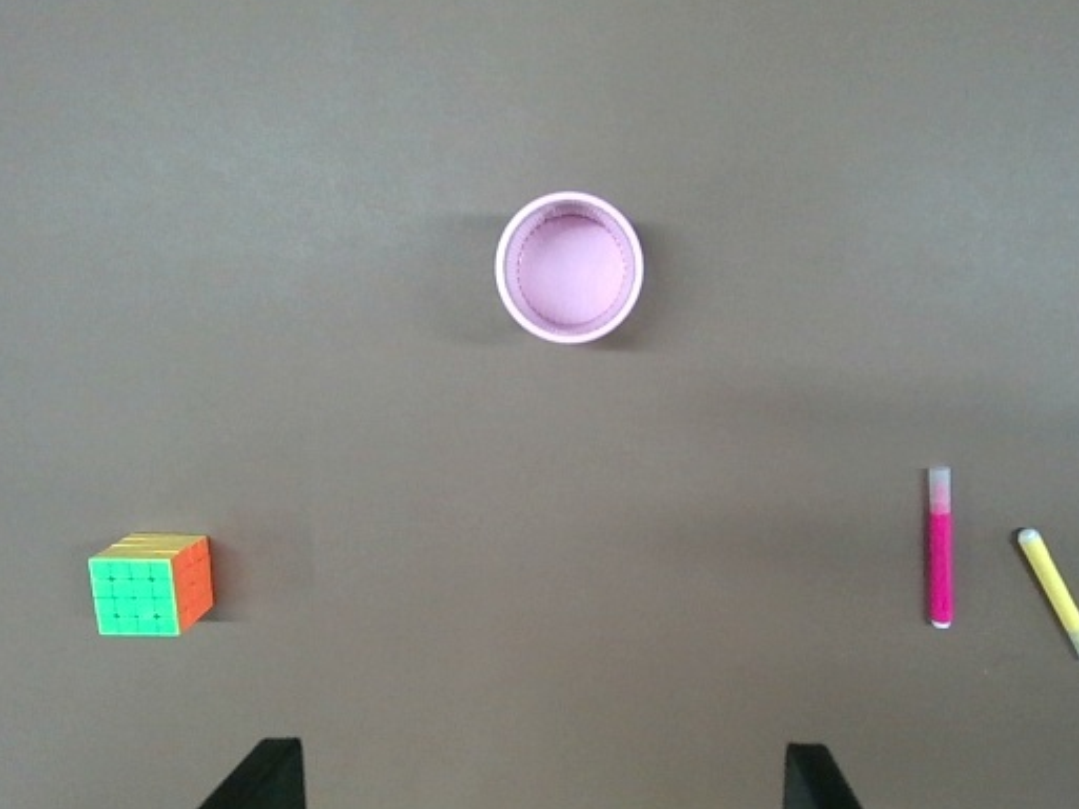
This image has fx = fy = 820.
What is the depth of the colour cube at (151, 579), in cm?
61.7
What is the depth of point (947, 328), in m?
0.593
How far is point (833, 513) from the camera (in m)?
0.627
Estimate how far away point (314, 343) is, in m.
0.591
